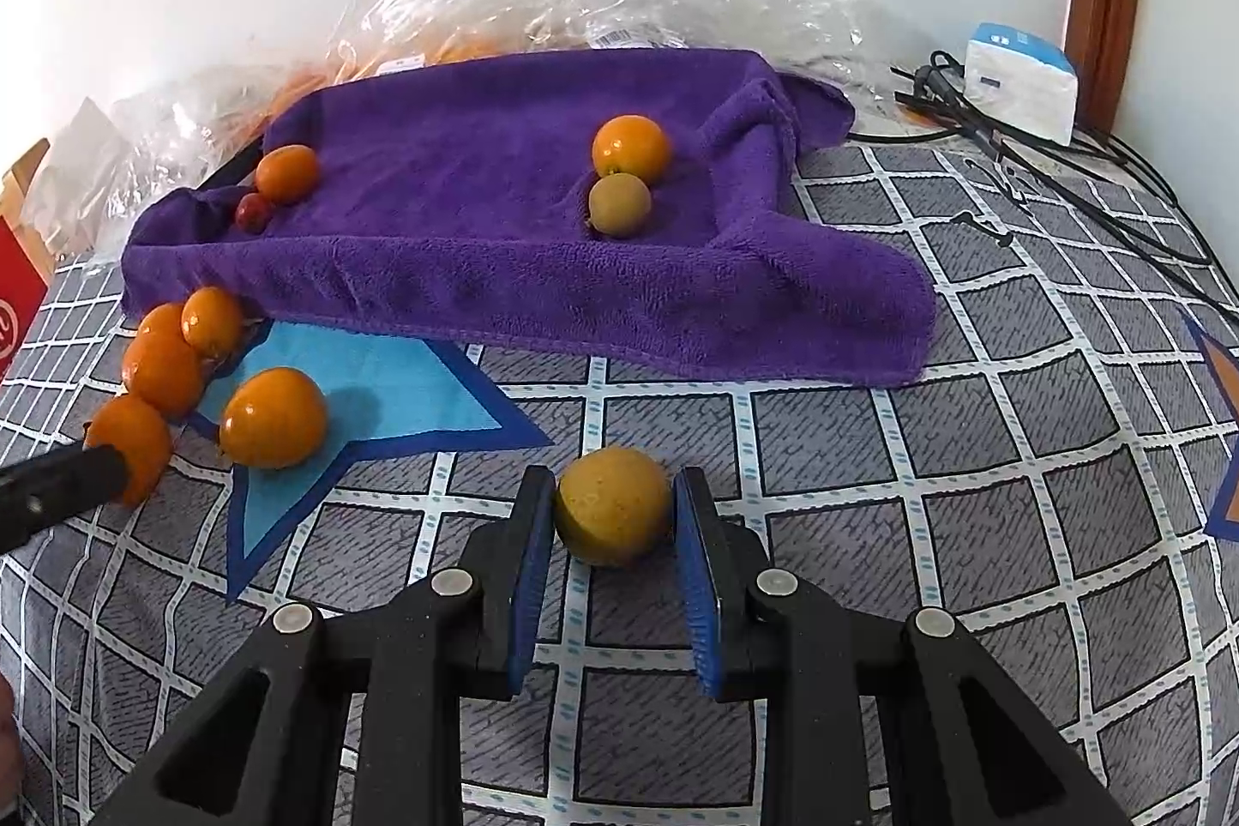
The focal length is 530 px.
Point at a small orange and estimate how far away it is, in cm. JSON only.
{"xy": [629, 145], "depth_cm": 20.5}
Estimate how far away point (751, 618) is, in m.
0.072
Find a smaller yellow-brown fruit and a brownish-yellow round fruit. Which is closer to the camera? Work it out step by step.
Smaller yellow-brown fruit: at (620, 199), depth ≈ 19.0 cm
Brownish-yellow round fruit: at (610, 493), depth ≈ 10.6 cm
Comparison: 10.6 < 19.0
Closer to the camera: brownish-yellow round fruit
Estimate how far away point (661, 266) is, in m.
0.139
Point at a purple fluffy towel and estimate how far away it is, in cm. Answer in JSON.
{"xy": [443, 219], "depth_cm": 22.3}
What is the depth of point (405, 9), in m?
0.350
